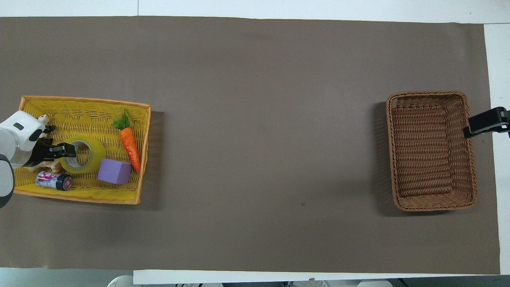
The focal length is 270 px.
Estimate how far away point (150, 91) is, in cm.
86.8
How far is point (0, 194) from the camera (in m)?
0.511
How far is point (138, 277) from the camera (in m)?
0.816
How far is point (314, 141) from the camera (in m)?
0.851
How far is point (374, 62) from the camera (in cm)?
87.8
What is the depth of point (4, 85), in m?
0.876
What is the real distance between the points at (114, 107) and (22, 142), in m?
0.267
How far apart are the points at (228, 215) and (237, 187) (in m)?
0.090
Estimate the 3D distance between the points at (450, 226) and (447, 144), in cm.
25.0
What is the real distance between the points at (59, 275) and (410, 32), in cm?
209.0
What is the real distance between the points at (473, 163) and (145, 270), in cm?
101.4
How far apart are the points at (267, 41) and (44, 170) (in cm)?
78.8
